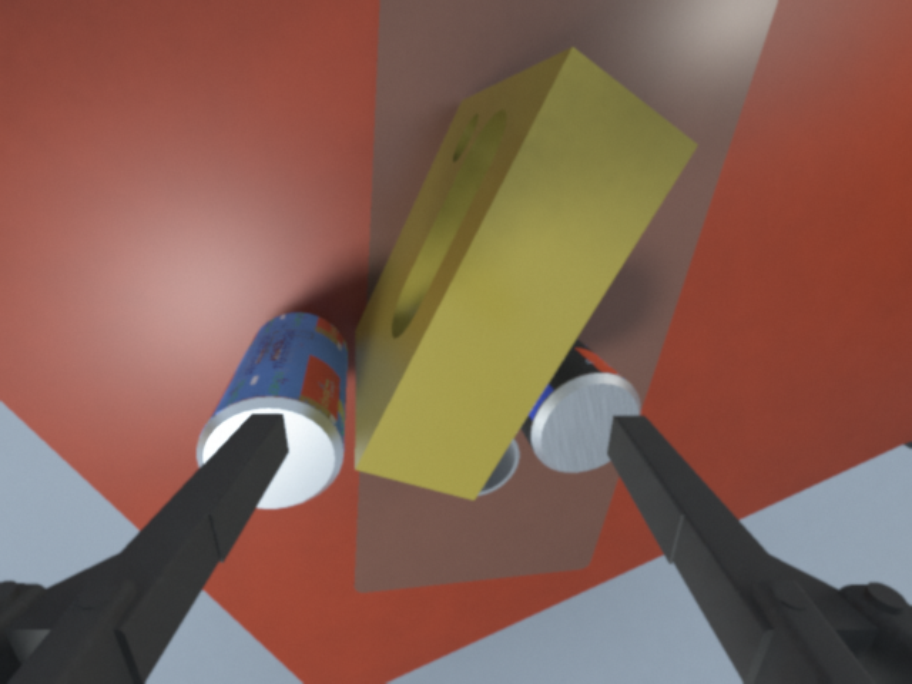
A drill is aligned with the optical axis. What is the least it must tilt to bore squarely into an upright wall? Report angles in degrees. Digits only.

63

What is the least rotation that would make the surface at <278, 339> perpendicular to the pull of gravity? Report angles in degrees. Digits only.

90

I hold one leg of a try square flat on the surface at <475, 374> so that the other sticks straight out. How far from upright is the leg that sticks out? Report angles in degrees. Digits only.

0

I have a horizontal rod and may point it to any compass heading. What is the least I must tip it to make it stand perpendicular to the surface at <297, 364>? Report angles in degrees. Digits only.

0

